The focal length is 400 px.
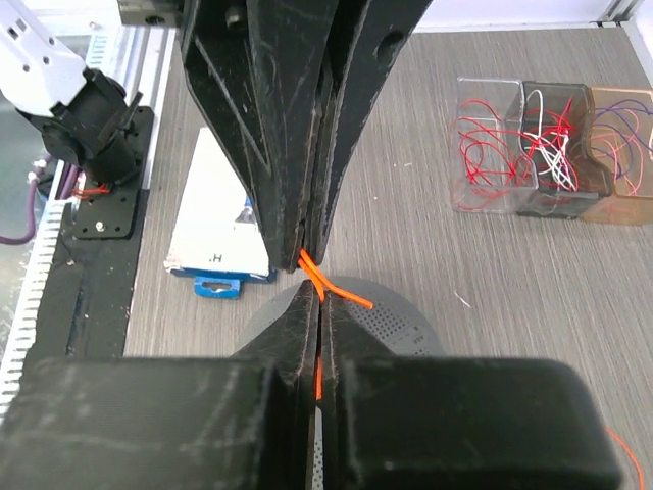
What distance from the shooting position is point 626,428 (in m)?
0.396

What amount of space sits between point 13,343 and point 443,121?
22.96 inches

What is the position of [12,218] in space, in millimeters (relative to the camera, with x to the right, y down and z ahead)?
(-393, -32, 493)

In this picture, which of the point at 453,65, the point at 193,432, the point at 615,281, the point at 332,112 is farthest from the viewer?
the point at 453,65

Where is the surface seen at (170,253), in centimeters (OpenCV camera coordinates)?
(-17.2, 1.0, 43.7)

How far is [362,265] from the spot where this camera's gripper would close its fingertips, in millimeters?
320

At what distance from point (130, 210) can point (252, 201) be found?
40.0cm

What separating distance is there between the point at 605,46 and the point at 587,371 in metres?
0.499

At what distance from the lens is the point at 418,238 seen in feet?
1.572

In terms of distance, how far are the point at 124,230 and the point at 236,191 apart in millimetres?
144

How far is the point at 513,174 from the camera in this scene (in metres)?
0.491

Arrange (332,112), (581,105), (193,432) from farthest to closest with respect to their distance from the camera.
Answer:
(581,105) → (332,112) → (193,432)

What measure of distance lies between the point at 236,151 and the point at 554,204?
425mm

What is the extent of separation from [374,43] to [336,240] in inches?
15.07

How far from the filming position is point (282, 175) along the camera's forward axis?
11.7cm

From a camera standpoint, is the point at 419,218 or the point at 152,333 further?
the point at 419,218

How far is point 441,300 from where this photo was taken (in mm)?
448

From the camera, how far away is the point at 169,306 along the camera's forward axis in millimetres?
448

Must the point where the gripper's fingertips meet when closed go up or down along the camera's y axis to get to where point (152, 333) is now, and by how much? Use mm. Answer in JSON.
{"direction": "down", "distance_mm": 79}

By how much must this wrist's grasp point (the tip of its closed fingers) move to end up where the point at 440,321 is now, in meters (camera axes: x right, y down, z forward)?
(0.126, 0.066, 0.290)

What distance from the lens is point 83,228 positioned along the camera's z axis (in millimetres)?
478

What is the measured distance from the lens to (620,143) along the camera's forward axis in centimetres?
51.2

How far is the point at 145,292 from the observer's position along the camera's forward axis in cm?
45.5

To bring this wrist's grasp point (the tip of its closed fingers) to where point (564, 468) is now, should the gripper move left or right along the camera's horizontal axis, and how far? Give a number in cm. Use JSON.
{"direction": "right", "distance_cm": 2.0}

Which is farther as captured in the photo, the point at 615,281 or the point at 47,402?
the point at 615,281

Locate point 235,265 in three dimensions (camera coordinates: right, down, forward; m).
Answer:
(-0.100, 0.023, 0.431)

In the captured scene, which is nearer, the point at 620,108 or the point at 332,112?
the point at 332,112
